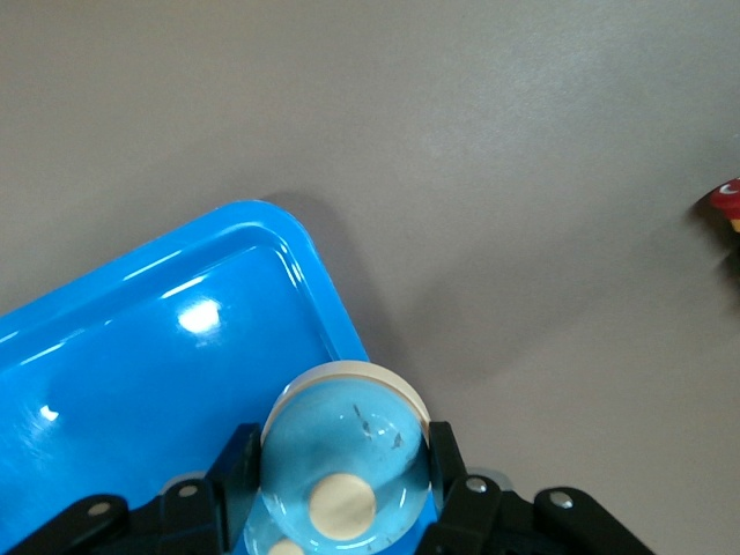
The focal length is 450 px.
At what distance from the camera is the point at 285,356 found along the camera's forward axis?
0.269m

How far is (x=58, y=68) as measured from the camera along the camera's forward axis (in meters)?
0.259

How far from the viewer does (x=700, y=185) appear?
25.0cm

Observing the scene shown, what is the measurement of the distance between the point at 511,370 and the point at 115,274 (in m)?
0.229

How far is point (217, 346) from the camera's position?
10.65 inches

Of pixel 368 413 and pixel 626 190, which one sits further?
pixel 626 190

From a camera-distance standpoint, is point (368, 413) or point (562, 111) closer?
point (368, 413)

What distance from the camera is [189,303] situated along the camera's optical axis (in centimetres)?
26.9

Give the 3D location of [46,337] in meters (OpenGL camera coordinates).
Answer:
(-0.190, -0.034, -0.259)

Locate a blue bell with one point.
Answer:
(347,433)

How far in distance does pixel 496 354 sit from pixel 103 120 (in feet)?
0.885

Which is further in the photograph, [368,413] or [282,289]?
[282,289]

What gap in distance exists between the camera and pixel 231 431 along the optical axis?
276 millimetres

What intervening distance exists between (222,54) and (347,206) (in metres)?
0.112

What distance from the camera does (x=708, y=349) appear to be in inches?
10.21

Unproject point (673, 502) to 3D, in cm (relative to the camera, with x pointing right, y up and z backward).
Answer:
(18.3, -13.6, -27.0)

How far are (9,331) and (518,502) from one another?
27.0 centimetres

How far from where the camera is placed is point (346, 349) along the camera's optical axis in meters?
0.236
